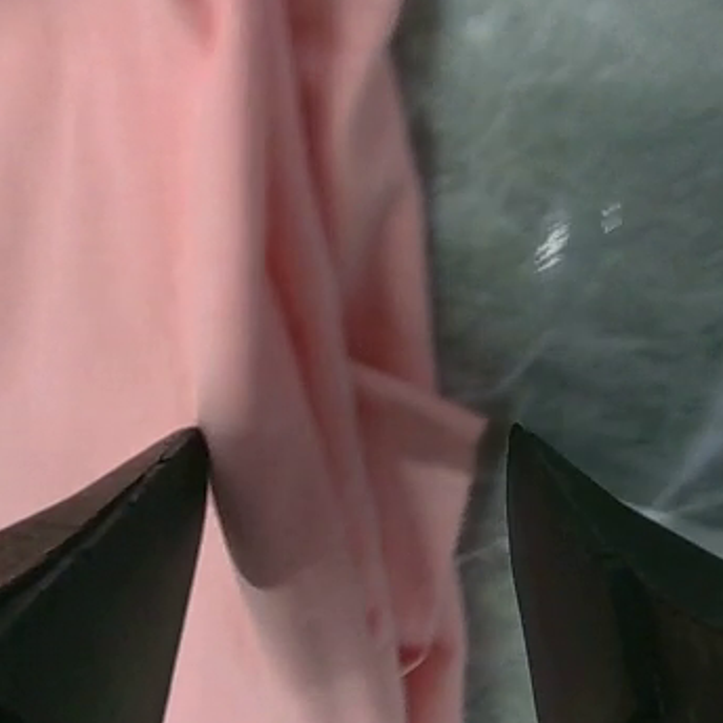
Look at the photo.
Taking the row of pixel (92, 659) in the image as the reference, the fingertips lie above it.
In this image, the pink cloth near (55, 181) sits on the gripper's left.
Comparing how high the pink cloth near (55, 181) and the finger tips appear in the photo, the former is higher.
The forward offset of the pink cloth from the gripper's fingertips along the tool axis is 3 centimetres.
